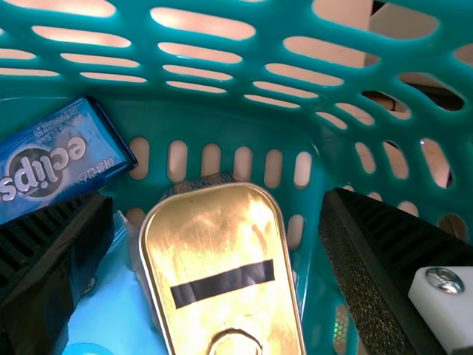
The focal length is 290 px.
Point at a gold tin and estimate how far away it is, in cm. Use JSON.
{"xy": [214, 249], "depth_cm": 10.7}
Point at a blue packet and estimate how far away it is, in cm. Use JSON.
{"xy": [63, 157], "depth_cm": 12.4}
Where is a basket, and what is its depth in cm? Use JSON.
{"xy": [264, 94], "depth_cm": 11.9}
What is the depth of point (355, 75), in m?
0.085
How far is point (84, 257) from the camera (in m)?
0.091
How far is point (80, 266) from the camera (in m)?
0.089
